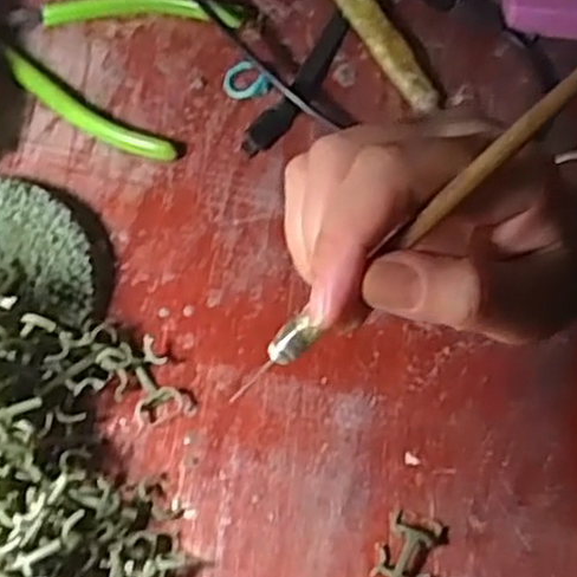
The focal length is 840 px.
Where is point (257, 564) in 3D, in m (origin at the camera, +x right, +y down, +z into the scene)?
(-0.013, 0.114, 0.337)

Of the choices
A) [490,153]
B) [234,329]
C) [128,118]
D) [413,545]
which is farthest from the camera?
[128,118]

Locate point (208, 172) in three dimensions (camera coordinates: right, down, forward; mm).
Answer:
(-39, -57, 416)

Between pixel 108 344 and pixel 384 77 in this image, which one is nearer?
pixel 108 344

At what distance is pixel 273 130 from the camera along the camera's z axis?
419 millimetres

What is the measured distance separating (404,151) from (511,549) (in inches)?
7.65

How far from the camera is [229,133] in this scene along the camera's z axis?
424mm

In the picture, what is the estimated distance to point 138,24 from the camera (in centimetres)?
45.3

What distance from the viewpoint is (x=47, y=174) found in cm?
41.4

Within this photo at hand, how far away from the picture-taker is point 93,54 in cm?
44.3

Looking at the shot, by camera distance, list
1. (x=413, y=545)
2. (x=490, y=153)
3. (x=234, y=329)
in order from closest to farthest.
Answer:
1. (x=490, y=153)
2. (x=413, y=545)
3. (x=234, y=329)

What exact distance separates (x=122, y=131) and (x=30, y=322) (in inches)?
4.85

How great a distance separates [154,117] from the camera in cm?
42.5

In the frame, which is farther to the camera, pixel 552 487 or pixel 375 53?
pixel 375 53

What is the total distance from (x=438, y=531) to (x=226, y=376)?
114 mm

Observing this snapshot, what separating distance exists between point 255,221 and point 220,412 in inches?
3.82

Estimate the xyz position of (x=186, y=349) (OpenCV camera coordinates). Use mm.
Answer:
(-46, 28, 377)

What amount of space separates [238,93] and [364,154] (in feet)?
0.693

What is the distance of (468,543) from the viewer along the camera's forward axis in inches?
13.49

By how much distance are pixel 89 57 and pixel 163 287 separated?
0.138m

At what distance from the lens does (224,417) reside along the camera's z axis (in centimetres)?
36.3

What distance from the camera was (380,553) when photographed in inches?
13.33
